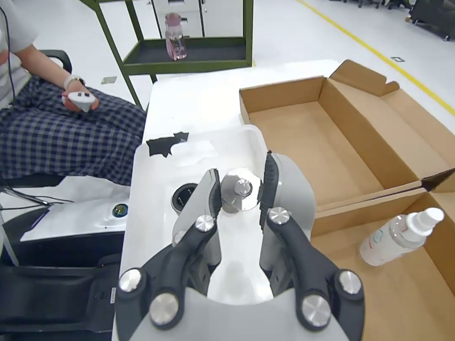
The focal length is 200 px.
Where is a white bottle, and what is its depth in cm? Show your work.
Location: (403, 234)
Endpoints: (393, 218), (410, 251)
Apparent span = √((410 − 393)² + (251 − 218)²) = 37 px
Actual span ≈ 3.8 cm
Distance from the camera = focal length × actual span ÷ apparent span = 200 × 3.8 ÷ 37 = 20.5 cm
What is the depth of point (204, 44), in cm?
118.7
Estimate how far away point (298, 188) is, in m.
0.101
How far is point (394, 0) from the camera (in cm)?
319.0
